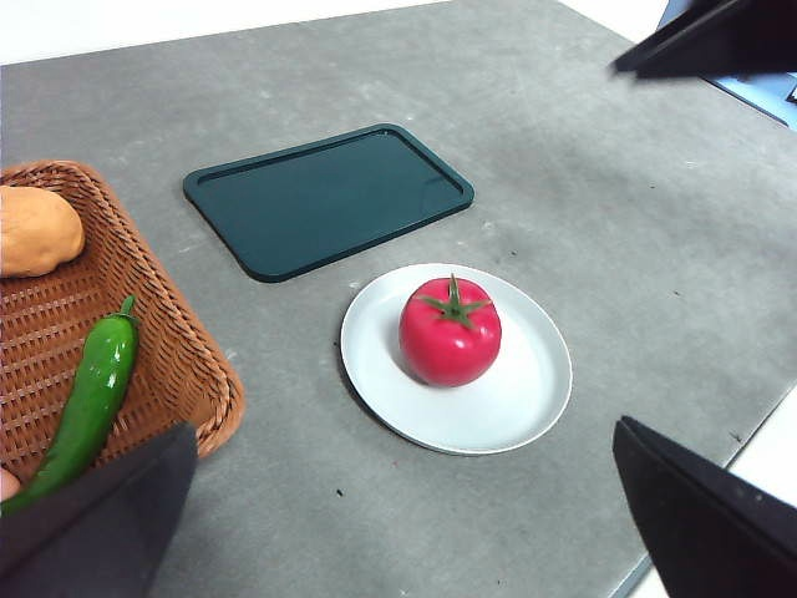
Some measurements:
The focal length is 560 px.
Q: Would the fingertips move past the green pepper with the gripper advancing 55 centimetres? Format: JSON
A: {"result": true}
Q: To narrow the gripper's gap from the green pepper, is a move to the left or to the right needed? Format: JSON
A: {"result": "left"}
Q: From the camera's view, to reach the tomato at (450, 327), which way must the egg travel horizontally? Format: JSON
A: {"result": "right"}
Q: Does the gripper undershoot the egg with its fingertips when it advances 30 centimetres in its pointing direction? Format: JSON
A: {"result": false}
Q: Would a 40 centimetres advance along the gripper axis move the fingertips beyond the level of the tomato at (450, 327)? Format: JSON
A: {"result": true}
